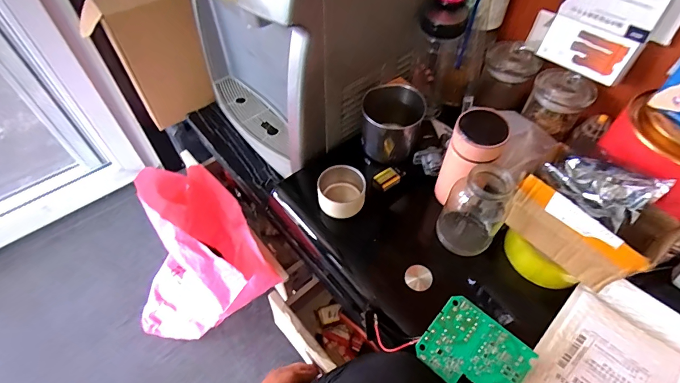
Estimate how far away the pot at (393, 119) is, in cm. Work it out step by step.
Opposite edges: (393, 83), (393, 164)
Physical size ≈ 12.4 cm
Apparent size = 164 − 83 = 81 px
Focal length ≈ 380 px
Distance from the camera = focal length × physical size / apparent size = 380 × 12.4 / 81 = 58.2 cm
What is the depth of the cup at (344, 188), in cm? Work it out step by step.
Opposite edges: (341, 164), (341, 219)
Physical size ≈ 7.8 cm
Apparent size = 219 − 164 = 55 px
Distance from the camera = focal length × physical size / apparent size = 380 × 7.8 / 55 = 53.9 cm
